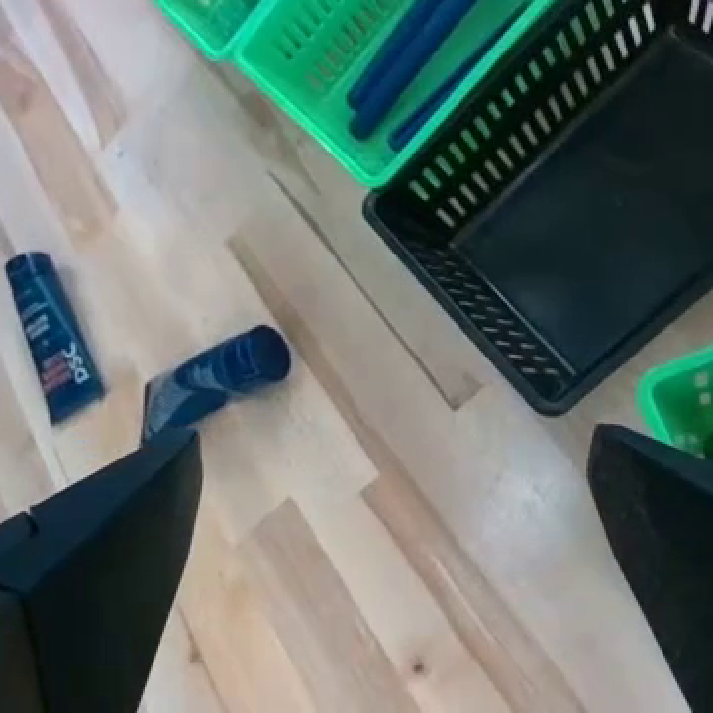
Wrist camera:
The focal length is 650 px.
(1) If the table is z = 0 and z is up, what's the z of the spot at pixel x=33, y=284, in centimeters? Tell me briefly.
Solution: Its height is 2.4 cm.
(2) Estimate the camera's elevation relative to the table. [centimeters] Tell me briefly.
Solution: The camera is at 27.0 cm.
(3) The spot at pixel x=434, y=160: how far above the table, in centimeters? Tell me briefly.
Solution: Its height is 4.6 cm.
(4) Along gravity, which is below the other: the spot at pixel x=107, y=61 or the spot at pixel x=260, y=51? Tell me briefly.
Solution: It's the spot at pixel x=107, y=61.
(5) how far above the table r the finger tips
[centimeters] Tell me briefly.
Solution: The drop is 16.7 cm.
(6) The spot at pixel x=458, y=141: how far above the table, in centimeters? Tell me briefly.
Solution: It's 4.5 cm up.
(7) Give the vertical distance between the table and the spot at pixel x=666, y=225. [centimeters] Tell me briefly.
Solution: It's 0.0 cm up.
